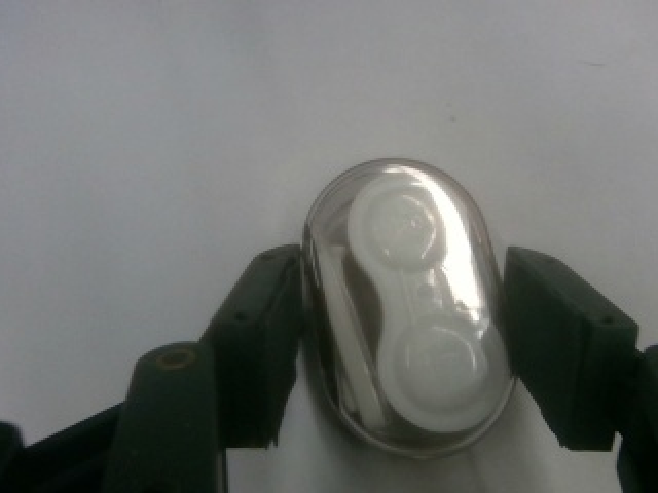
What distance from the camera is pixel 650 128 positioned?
0.117m

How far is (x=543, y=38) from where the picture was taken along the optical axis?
0.126 m

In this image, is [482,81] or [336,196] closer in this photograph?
[336,196]

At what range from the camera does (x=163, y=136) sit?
0.125 m

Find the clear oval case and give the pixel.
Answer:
[406, 309]

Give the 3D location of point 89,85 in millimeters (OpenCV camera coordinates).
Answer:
(-67, -46, 130)

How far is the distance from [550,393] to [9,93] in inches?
6.10

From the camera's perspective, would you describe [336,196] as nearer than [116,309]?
Yes

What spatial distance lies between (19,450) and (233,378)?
27 mm

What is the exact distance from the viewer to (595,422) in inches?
2.53

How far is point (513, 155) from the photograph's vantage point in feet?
0.386

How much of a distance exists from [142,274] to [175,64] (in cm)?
6.1

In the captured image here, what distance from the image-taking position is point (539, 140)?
11.8 centimetres

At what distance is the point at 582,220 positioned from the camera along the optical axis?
0.112 meters

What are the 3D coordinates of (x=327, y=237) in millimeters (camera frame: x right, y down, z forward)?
(0, -2, 88)

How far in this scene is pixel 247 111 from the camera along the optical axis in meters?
0.125

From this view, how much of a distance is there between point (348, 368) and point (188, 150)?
2.88 inches
